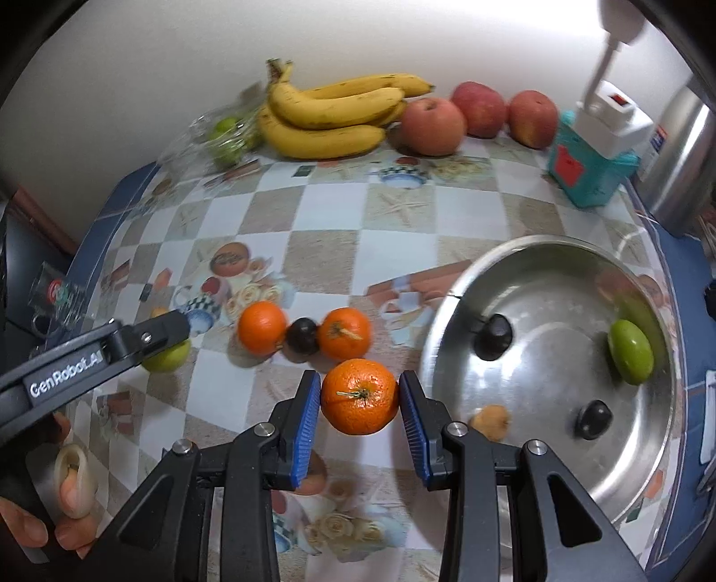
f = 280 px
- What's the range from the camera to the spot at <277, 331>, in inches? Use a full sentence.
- Relative to the camera, the spot at <277, 331> sits at a depth of 7.4 inches.
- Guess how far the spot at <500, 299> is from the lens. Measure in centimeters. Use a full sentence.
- The z-distance from the camera to the spot at <500, 299> is 18.7 centimeters.
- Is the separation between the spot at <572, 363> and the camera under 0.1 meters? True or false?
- false
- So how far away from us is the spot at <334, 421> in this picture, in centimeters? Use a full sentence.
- The distance between the lens and the spot at <334, 421> is 12.1 centimeters.
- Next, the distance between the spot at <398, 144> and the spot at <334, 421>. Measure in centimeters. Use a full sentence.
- The straight-line distance between the spot at <398, 144> and the spot at <334, 421> is 31.0 centimeters.
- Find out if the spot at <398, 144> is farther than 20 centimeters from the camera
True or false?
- true
